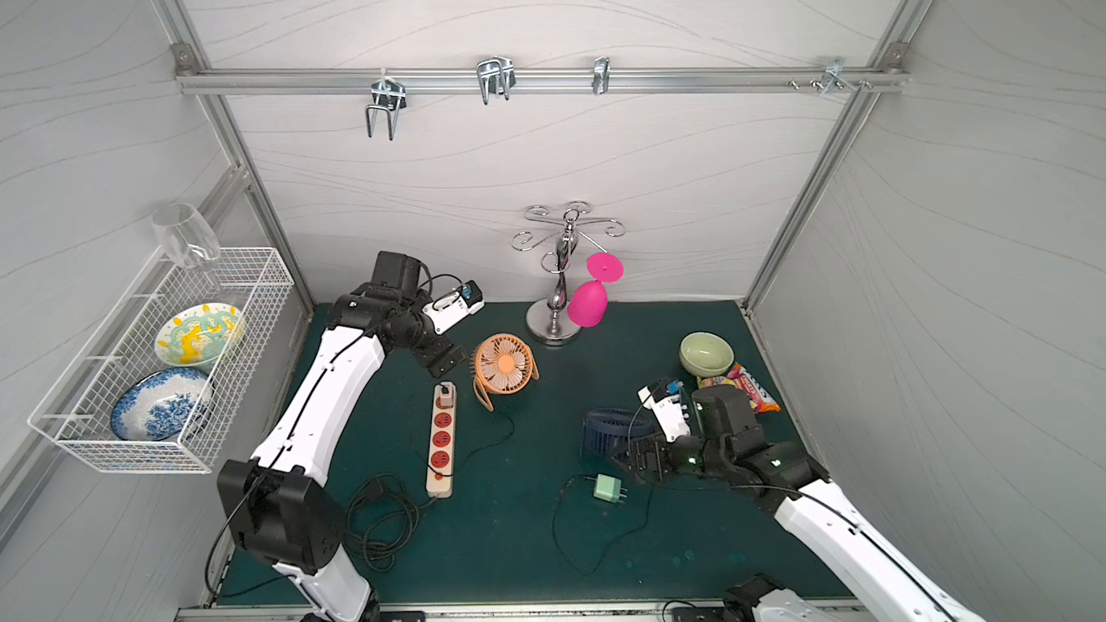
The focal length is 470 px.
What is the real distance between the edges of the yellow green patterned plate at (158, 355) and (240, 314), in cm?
11.9
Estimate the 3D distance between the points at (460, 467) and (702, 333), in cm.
63.4
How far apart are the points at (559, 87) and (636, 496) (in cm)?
76.4
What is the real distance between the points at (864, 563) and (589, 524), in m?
0.480
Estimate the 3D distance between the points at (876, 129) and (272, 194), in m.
1.213
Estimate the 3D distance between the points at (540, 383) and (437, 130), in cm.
57.8
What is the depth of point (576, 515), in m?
0.887
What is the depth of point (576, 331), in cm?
117.3
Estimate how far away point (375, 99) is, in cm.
80.3
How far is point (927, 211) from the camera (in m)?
0.756
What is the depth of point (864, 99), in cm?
85.2
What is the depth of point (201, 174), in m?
0.852
